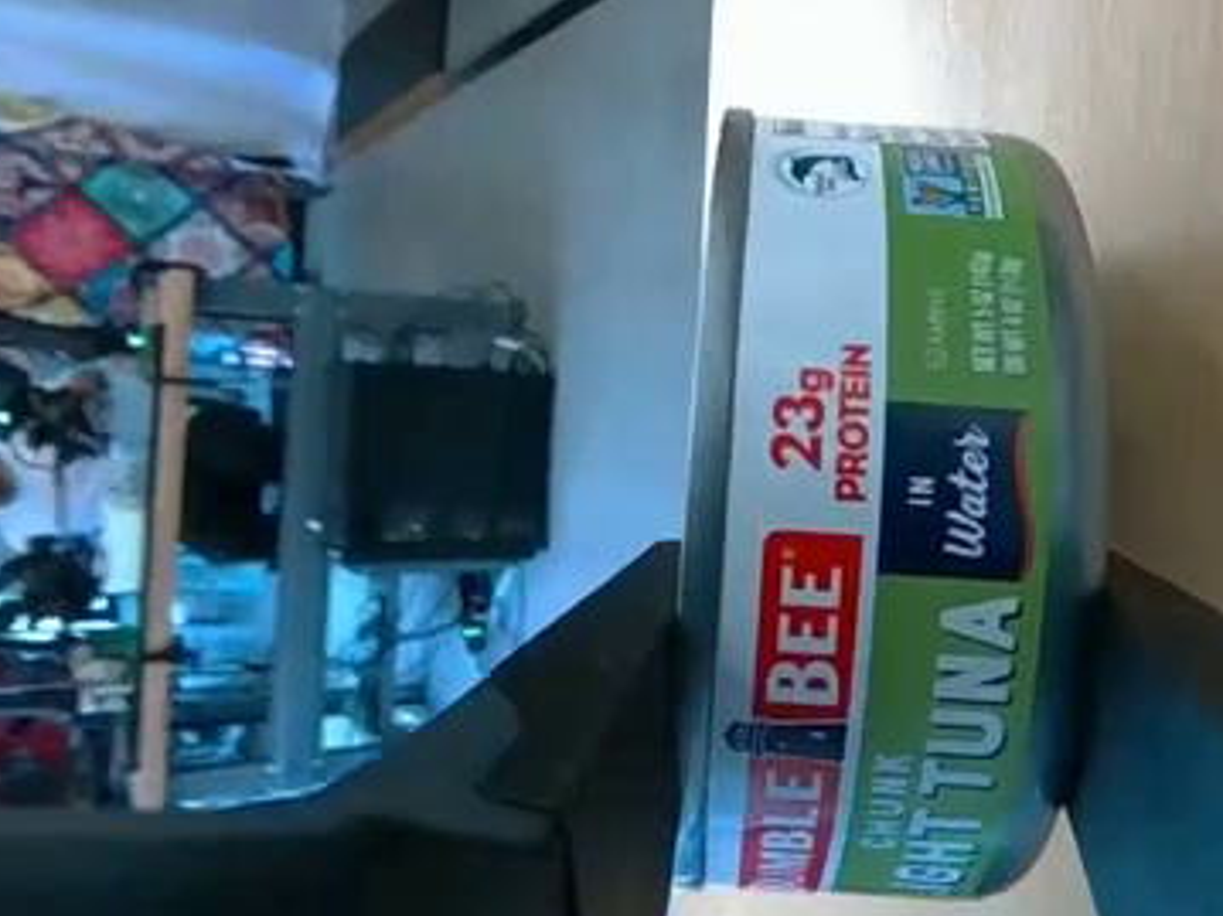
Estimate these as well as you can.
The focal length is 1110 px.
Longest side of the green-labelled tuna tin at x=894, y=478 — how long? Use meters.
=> My estimate is 0.070 metres.
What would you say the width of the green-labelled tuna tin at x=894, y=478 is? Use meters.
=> It's about 0.033 metres across.
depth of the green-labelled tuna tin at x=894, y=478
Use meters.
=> It's 0.086 metres away.
